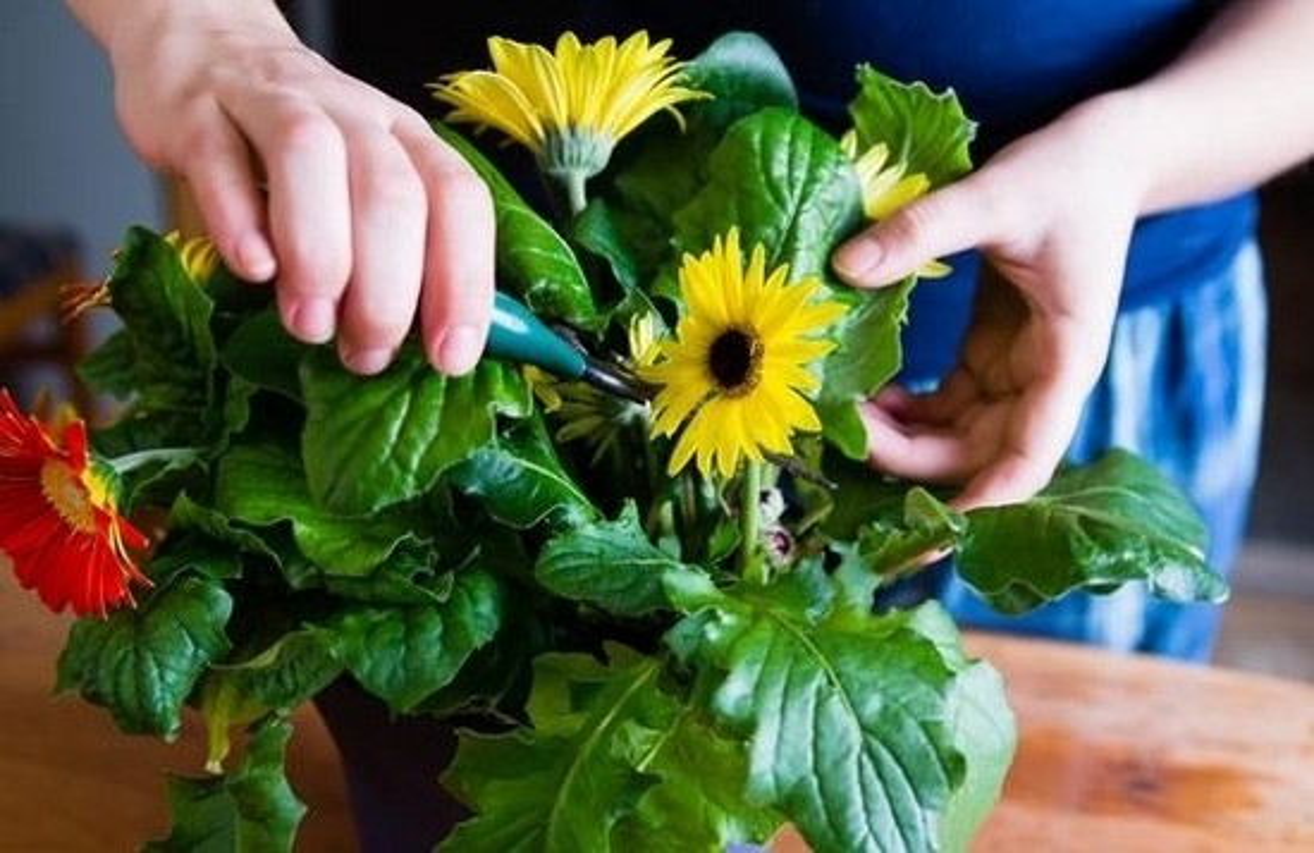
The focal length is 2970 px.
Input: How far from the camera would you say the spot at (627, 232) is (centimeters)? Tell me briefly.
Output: About 114.1 cm from the camera.
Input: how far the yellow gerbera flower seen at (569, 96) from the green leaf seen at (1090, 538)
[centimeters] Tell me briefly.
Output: I get 25.0 cm.
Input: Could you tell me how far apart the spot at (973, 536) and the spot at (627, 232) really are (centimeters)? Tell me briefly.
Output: About 17.8 cm apart.
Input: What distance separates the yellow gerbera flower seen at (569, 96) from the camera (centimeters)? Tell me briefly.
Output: 108.4 cm or so.
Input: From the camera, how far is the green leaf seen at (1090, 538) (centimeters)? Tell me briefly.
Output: About 108.8 cm from the camera.
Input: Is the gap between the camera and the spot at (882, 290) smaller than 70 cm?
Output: no
